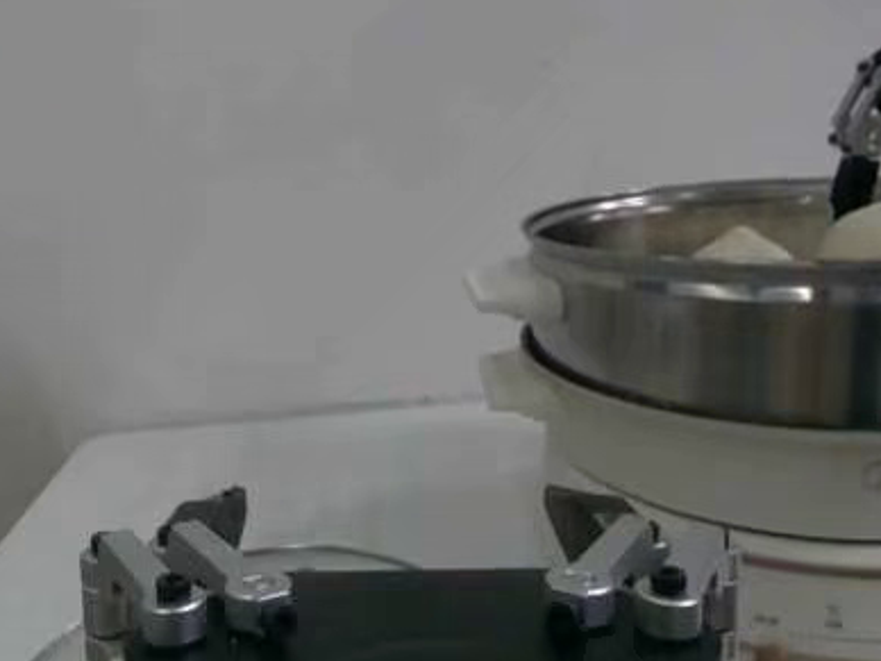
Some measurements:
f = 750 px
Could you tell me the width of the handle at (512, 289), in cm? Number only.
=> 5.3
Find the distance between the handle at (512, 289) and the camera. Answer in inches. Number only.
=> 16.2
